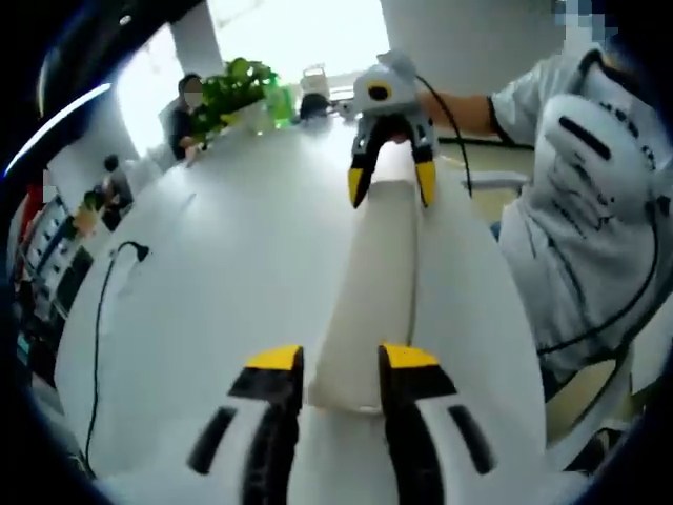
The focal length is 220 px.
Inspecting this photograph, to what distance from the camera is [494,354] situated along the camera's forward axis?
12.9 centimetres

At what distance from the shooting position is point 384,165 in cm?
34.7

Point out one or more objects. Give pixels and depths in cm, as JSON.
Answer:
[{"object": "white counter", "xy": [200, 305], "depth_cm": 21.4}, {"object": "long pale cutlery case", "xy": [370, 300], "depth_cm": 16.6}]

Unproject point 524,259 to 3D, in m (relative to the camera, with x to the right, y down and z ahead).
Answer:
(0.226, 0.011, 0.206)

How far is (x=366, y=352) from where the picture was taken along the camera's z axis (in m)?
0.13

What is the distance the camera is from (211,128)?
711mm

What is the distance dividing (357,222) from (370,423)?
20.9 cm

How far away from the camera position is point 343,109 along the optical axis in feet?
1.97

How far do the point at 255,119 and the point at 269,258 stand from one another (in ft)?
2.36

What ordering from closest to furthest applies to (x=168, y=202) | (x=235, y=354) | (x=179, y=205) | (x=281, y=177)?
(x=235, y=354), (x=281, y=177), (x=179, y=205), (x=168, y=202)

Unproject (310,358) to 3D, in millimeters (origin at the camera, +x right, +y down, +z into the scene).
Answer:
(-26, 86, 160)

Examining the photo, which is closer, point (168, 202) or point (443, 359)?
point (443, 359)

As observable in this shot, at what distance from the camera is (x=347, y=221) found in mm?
265

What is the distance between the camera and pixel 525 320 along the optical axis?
0.14 metres

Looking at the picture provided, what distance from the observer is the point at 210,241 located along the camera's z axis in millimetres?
297

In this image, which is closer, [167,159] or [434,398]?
[434,398]

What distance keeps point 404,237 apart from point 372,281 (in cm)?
5.5

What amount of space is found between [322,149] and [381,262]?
14.01 inches
